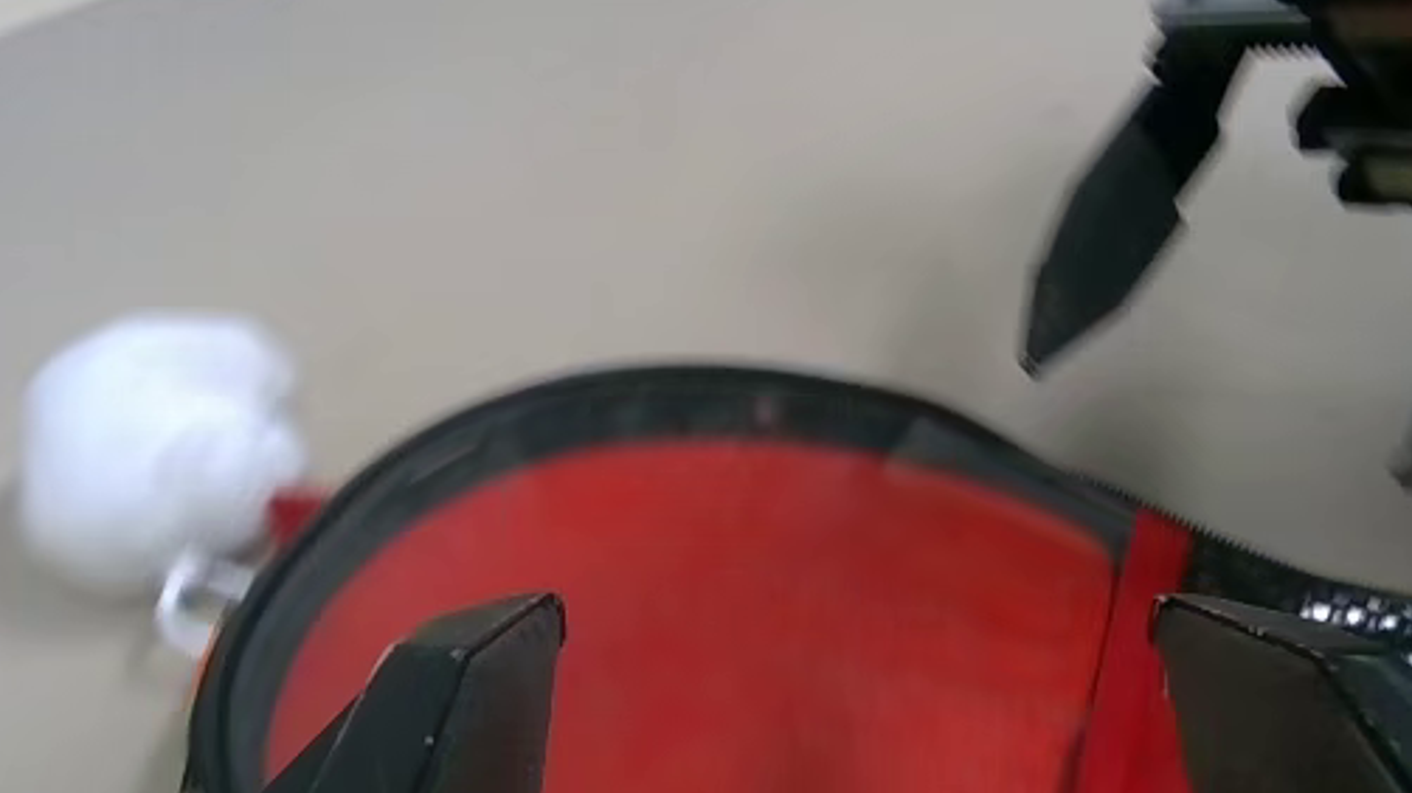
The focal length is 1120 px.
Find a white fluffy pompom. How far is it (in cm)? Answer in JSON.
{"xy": [161, 445], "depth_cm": 21.7}
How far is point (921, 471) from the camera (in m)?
0.23
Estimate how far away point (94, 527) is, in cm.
21.5
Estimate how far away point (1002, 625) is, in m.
0.22
